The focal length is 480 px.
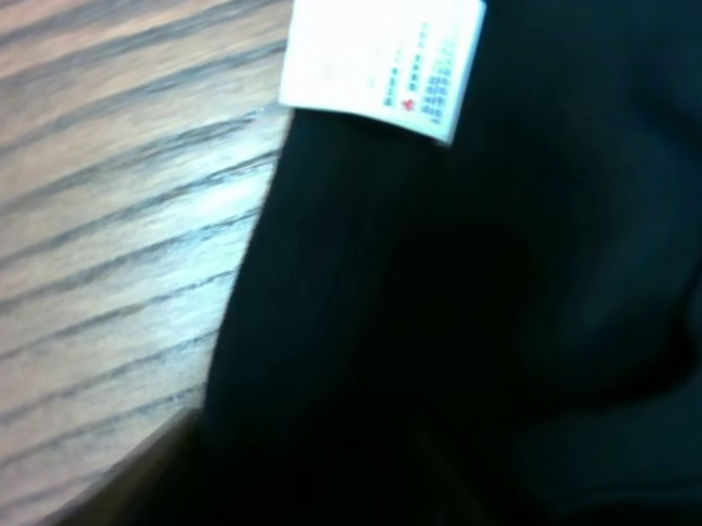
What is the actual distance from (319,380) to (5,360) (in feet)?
0.223

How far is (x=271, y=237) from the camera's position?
0.093 metres

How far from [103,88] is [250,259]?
0.151ft

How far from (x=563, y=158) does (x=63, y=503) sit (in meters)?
0.126

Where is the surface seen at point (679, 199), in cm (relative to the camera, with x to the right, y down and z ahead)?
(6.2, -1.2, 9.5)

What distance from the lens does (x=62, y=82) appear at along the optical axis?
0.298 feet

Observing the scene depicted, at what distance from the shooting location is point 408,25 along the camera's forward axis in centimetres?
8.5

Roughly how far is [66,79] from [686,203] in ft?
0.406

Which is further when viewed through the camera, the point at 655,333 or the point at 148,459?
the point at 655,333

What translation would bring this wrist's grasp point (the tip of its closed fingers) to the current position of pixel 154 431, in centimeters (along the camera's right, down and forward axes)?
(-3.3, 0.2, 0.3)

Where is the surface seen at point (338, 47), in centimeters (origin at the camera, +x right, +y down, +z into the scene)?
(-0.2, -3.9, 8.6)

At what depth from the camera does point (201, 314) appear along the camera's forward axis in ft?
0.315

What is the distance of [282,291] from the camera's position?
92 mm

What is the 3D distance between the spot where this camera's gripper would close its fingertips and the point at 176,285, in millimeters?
40

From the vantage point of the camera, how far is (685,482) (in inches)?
3.89

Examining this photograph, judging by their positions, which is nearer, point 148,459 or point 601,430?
point 148,459

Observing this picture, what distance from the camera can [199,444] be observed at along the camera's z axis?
0.275 feet

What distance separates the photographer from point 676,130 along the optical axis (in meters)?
0.094

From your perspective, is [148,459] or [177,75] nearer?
[148,459]

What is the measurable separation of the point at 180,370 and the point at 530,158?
8.1cm

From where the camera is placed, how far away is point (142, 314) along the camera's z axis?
3.76 inches

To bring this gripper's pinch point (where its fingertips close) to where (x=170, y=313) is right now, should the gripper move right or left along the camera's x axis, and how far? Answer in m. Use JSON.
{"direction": "left", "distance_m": 0.029}

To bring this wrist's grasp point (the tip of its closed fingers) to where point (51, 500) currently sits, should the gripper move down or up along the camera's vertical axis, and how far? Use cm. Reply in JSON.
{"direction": "down", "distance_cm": 1.8}

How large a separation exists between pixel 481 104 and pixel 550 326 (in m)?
0.044

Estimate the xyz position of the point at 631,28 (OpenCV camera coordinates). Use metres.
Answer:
(0.051, -0.043, 0.091)
